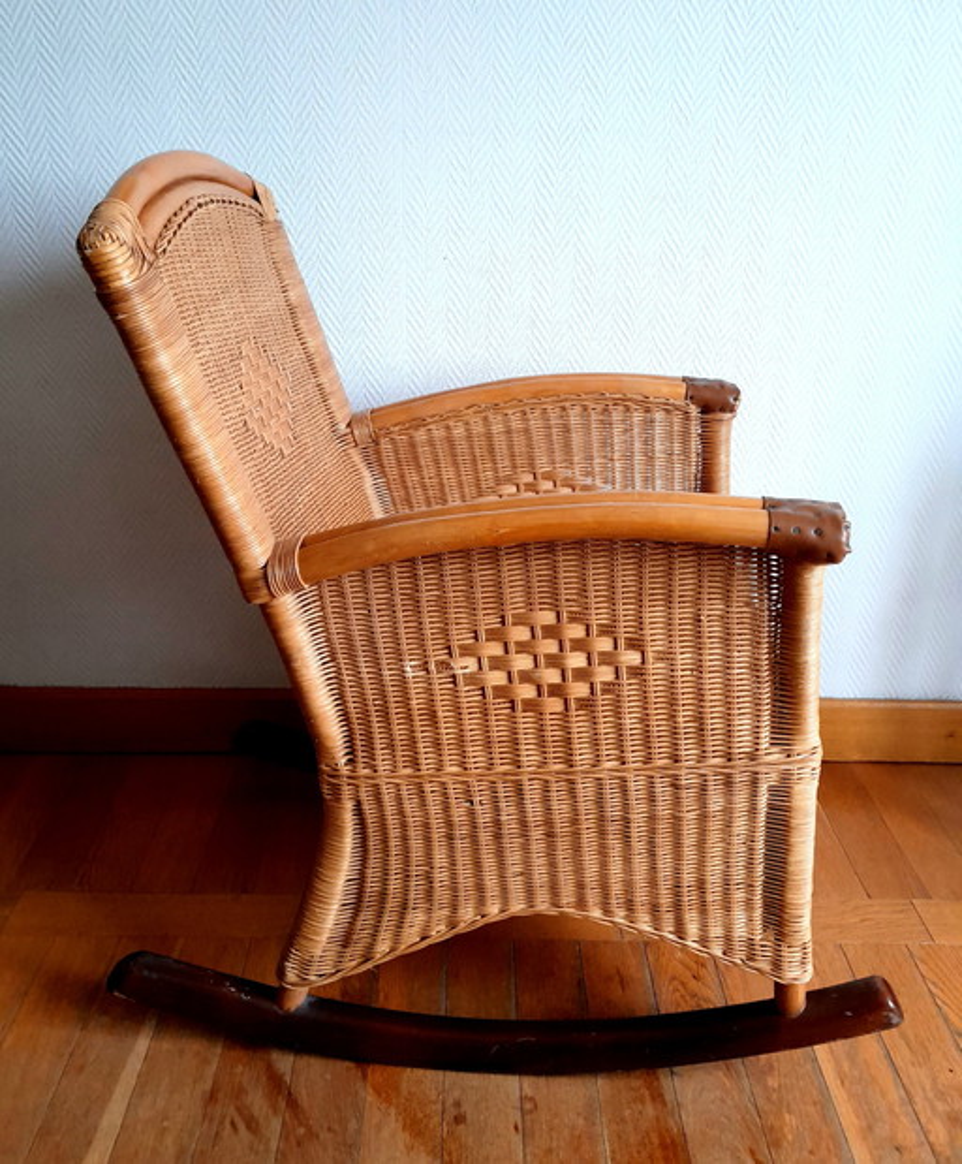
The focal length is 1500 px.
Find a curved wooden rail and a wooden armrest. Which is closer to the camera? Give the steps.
Curved wooden rail: pixel (502, 1037), depth ≈ 158.0 cm
Wooden armrest: pixel (564, 527), depth ≈ 130.5 cm
Comparison: 130.5 < 158.0
Answer: wooden armrest
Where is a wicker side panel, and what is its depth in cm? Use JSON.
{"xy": [572, 749], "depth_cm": 142.7}
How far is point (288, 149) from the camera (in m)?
1.811
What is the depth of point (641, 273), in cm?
185.4
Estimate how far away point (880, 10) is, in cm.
171.3
